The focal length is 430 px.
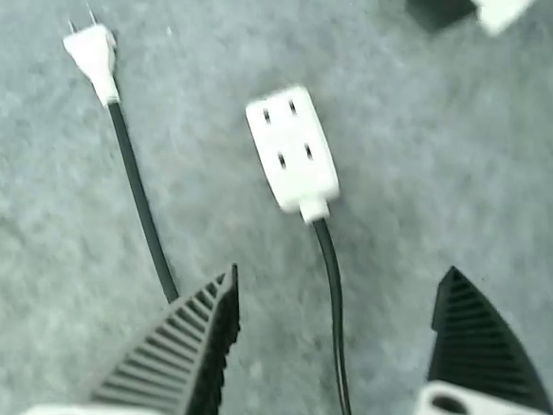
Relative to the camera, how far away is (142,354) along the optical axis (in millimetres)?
87

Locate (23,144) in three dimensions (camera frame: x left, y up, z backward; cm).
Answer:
(13.0, 3.2, -22.2)

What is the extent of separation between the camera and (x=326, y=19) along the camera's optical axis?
0.705ft

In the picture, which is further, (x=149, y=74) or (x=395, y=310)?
(x=149, y=74)

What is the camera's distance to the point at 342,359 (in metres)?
0.173

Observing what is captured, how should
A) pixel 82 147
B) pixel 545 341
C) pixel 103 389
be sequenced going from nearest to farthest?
pixel 103 389 < pixel 545 341 < pixel 82 147

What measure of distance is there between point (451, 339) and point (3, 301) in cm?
19.9

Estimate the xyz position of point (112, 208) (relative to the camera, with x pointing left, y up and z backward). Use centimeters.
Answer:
(7.8, 0.0, -20.6)

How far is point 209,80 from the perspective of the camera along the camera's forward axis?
0.708ft

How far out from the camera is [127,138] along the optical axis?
214 mm

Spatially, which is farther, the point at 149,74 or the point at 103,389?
the point at 149,74

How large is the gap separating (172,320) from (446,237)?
0.128m

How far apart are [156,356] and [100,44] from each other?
0.637ft

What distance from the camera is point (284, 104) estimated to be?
18.6cm

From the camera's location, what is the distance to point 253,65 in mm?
214

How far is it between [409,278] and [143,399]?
0.428 ft

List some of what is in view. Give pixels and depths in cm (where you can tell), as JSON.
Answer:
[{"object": "white two-prong plug", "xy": [92, 51], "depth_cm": 22.5}, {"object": "black cord", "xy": [141, 204]}, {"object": "white outlet block", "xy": [292, 148], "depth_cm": 18.1}]

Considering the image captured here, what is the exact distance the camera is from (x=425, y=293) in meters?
0.178
